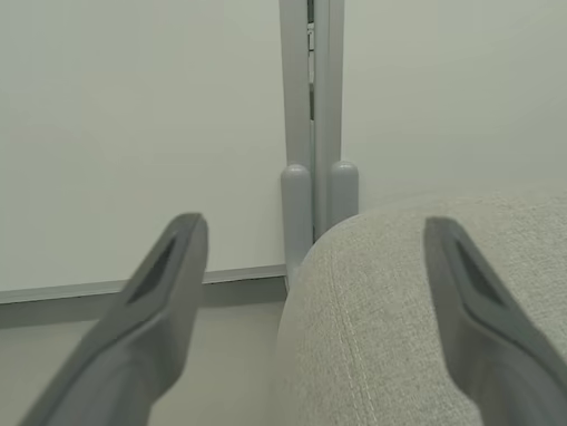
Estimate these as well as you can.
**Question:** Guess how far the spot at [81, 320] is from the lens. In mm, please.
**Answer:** 825 mm.

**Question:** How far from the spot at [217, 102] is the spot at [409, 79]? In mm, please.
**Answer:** 243 mm.

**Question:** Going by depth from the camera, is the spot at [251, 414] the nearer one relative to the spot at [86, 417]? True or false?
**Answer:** False.

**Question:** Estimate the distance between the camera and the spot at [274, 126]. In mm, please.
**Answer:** 700 mm.

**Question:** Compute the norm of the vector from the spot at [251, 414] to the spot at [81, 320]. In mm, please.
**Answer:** 318 mm.

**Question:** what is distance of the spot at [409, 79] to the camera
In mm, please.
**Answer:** 682 mm.

